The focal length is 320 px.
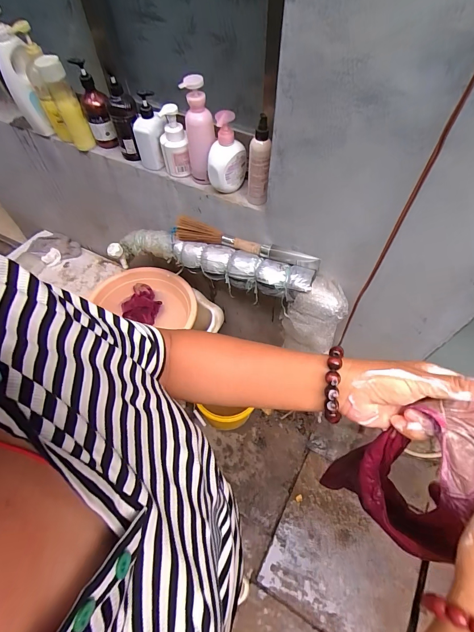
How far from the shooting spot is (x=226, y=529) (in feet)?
1.148

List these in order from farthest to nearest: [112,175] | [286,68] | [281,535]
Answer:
1. [281,535]
2. [112,175]
3. [286,68]

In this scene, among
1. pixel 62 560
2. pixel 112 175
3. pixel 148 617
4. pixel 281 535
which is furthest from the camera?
pixel 281 535

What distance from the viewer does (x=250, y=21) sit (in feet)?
1.972

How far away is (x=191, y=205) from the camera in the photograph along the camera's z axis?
2.884ft

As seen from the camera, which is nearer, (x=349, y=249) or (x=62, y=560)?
(x=62, y=560)

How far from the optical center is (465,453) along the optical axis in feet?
0.892

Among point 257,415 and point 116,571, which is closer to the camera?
point 116,571

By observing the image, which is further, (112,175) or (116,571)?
(112,175)

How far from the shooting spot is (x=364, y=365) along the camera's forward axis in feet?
1.005

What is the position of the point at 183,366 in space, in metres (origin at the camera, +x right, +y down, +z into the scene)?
(-0.060, 0.057, 0.357)

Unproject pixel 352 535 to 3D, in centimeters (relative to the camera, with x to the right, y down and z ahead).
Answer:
(41.6, 79.3, 115.5)

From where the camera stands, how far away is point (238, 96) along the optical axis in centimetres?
74.4

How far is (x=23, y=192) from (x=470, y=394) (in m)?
1.565

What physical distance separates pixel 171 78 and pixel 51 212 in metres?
0.825

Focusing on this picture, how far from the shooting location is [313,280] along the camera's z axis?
790mm

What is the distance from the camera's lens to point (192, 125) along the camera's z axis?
72.1 cm

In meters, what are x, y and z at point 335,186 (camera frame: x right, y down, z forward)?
(0.199, -0.261, 0.643)

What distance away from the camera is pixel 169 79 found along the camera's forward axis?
2.583 feet

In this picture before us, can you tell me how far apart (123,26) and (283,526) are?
5.220 ft

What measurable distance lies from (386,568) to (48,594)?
138.4cm

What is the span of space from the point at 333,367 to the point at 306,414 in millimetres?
1187

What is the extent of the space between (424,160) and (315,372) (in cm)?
43.5
